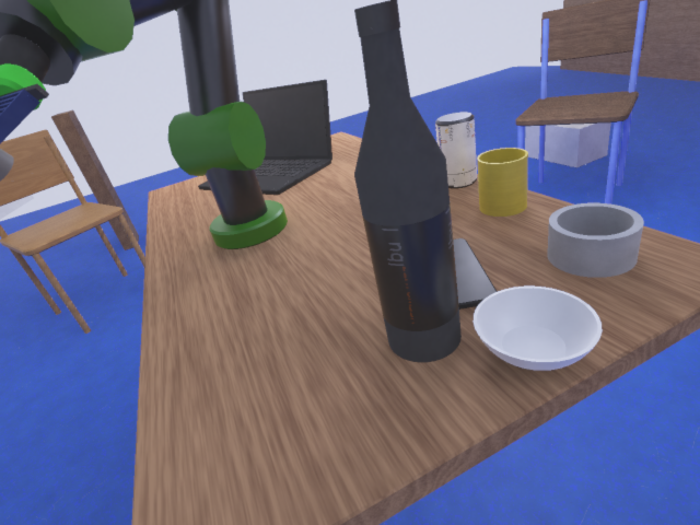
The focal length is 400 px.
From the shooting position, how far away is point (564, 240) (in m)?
0.452

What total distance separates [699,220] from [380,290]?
1945 millimetres

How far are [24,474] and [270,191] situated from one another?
1.214 m

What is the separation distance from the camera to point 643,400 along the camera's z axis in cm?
104.9

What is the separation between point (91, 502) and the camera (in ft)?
3.685

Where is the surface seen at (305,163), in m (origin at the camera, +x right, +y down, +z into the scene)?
(-0.116, -0.259, 1.057)

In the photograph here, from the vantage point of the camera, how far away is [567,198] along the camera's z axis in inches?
82.16

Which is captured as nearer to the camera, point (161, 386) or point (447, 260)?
point (447, 260)

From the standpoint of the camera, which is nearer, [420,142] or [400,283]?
[420,142]

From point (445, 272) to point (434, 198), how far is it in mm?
72

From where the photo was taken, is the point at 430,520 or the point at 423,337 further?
the point at 430,520

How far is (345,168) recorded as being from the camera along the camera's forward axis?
3.247 ft

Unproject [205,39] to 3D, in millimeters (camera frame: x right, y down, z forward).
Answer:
(-224, -344, 624)

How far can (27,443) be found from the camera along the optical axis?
1.368 m

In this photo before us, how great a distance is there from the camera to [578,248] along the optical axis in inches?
17.49

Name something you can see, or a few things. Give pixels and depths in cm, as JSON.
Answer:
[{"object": "bottle", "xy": [405, 200], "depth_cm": 30.9}, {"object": "laptop", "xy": [291, 133], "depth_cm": 110.0}, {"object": "bowl", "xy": [537, 327], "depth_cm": 39.8}]

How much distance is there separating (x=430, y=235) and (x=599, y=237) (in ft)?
0.740

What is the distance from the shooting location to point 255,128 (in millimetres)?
683
